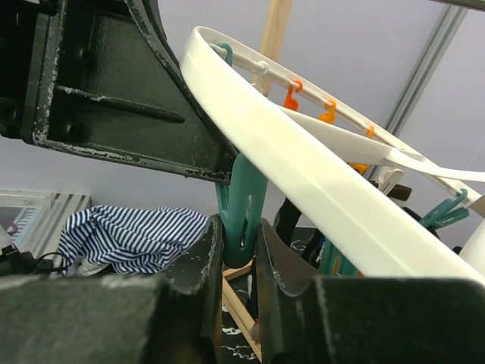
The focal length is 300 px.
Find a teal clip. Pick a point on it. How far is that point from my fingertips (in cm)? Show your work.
Where the fingertips would meet: pixel (241, 224), depth ~ 14.9 cm
Teal clip: pixel (440, 216), depth ~ 32.9 cm
Ahead = object depth - fingertip depth = 32.9 - 14.9 = 18.0 cm
Right of the fingertips ~ 22.1 cm
Down from the fingertips ~ 1.6 cm
Distance = sqrt(ahead**2 + right**2 + down**2) = sqrt(18.0**2 + 22.1**2 + 1.6**2) = 28.5 cm
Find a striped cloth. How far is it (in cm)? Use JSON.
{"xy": [135, 240], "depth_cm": 58.1}
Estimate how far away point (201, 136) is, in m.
0.130
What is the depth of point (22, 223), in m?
0.648
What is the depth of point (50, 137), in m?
0.112
